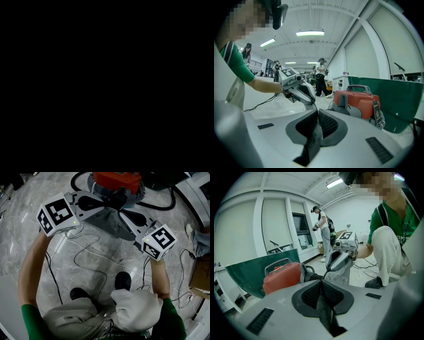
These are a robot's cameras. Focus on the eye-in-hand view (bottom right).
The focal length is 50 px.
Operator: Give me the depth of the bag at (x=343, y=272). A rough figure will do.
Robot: 14 cm
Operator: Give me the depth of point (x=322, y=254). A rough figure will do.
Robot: 198 cm
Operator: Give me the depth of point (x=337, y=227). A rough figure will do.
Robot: 251 cm
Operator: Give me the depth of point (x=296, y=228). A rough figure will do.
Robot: 160 cm
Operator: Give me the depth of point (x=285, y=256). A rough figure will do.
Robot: 61 cm
